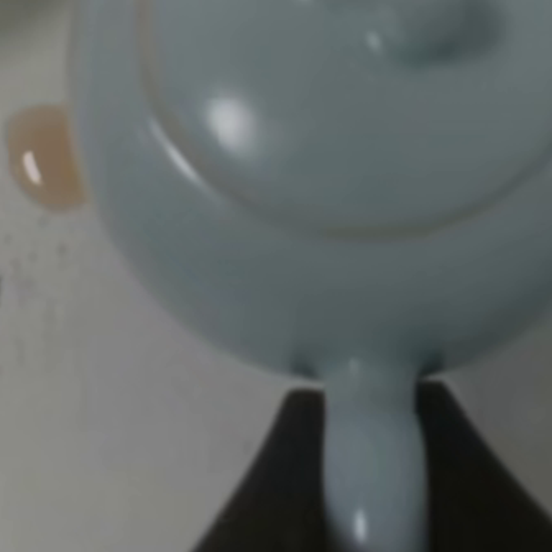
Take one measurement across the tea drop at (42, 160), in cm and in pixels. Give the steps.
Actual size ≈ 1.8 cm
Edges: (31, 109), (53, 209)
Size in the image = sqrt((53 - 31)^2 + (209 - 109)^2) = 102 px
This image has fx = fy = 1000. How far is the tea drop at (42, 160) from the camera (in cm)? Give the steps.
Distance = focal length * actual size / size in the image = 1000 * 1.8 / 102 = 17.6 cm
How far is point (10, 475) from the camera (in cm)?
9.8
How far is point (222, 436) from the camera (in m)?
0.17
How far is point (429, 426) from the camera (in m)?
0.10
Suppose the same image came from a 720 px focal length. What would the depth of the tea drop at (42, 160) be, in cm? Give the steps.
Distance = focal length * actual size / size in the image = 720 * 1.8 / 102 = 12.7 cm
